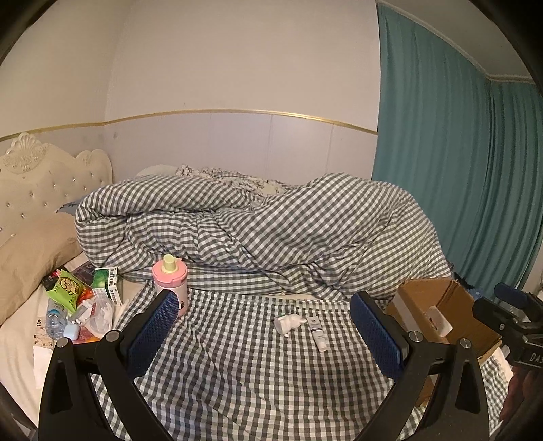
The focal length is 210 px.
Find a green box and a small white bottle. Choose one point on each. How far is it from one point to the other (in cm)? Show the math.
Green box: at (109, 283), depth ≈ 42.3 cm
Small white bottle: at (287, 323), depth ≈ 43.7 cm
Difference across the image ≈ 45.6 cm
Depth difference = 43.7 − 42.3 = 1.4 cm
Straight-line distance = √(difference across the image² + depth difference²) = √(45.6² + 1.4²) = 45.6 cm
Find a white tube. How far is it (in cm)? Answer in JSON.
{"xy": [317, 330], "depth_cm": 45.3}
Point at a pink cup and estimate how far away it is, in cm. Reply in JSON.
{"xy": [170, 283], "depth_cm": 41.3}
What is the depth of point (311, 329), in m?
0.46
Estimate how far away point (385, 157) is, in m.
1.26
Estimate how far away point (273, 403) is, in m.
0.29
